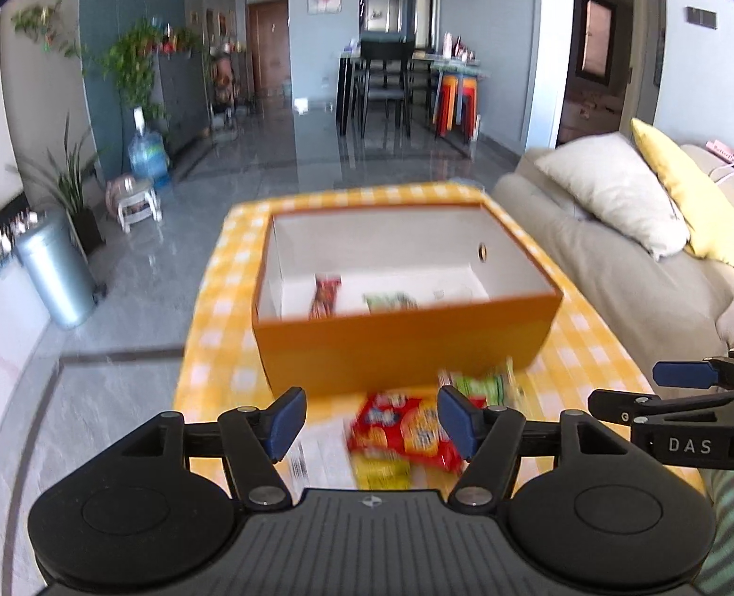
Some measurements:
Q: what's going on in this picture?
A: a black gripper is facing a table with a checked cloth, where an open orange box and some colourful packets sit, with a sofa and a tiled room around it.
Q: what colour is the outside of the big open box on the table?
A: it's orange.
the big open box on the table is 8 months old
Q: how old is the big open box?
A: it's 8 months old.
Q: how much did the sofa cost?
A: i can't tell the sofa's price from a photo.
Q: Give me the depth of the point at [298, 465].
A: roughly 28.0 centimetres
